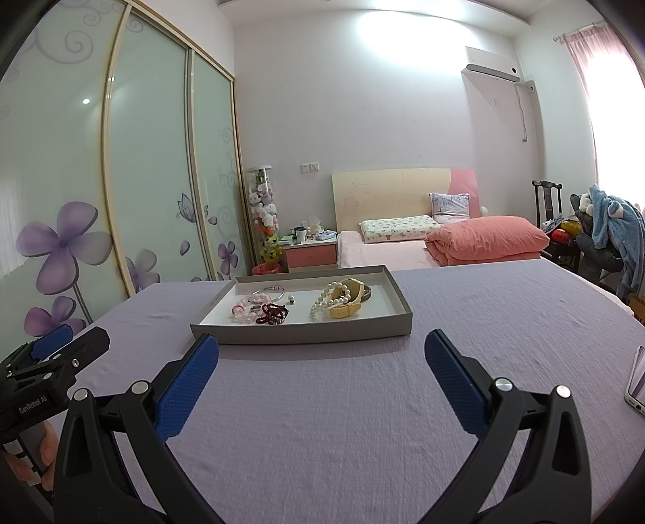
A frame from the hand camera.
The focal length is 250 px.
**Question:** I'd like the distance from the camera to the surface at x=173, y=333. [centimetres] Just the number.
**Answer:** 37.6

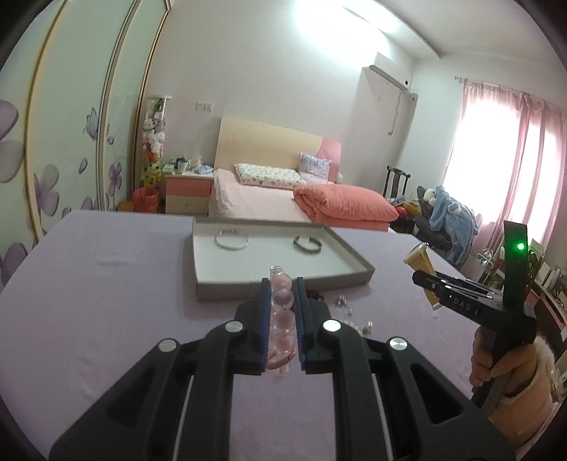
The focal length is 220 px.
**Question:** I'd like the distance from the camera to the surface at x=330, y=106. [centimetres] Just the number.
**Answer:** 229.0

